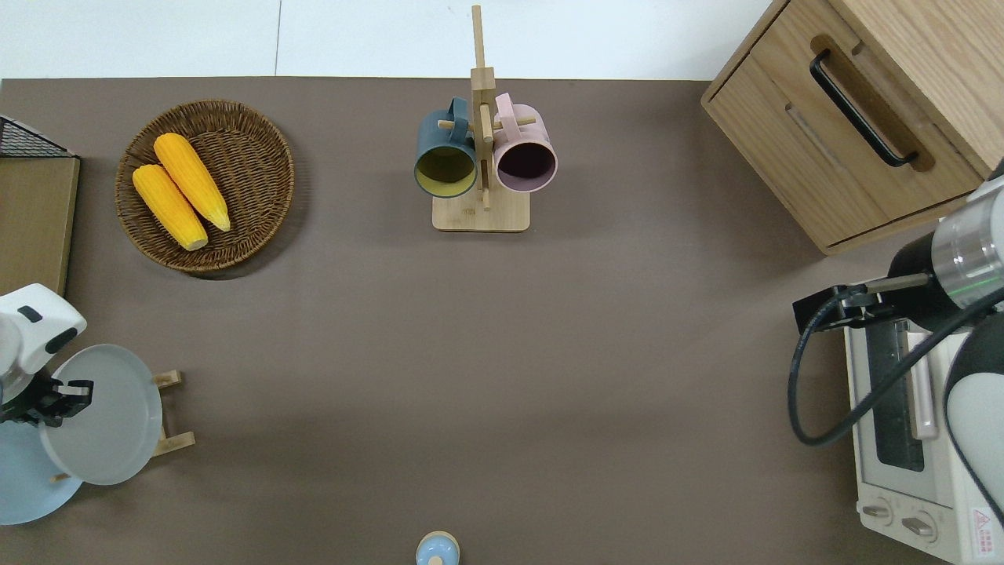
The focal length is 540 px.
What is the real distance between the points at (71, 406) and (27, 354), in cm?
13.9
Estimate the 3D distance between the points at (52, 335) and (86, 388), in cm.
11.9
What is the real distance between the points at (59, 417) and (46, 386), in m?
0.11
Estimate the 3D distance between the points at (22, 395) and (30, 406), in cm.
3.1
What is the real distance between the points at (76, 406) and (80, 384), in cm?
2.6
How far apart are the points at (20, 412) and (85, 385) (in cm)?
6.9
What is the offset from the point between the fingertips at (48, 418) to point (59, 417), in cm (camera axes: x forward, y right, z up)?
-1.6, 2.7, 0.5
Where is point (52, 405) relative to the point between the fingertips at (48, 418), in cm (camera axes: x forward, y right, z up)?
-3.5, 3.4, 2.4
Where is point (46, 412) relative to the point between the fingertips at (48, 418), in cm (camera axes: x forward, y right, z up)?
-5.5, 4.4, 2.1
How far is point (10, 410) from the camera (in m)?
0.53
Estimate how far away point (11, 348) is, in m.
0.48
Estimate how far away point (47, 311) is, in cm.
53.0
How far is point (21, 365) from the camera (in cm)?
49.7
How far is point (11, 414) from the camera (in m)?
0.54
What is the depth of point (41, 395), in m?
0.56
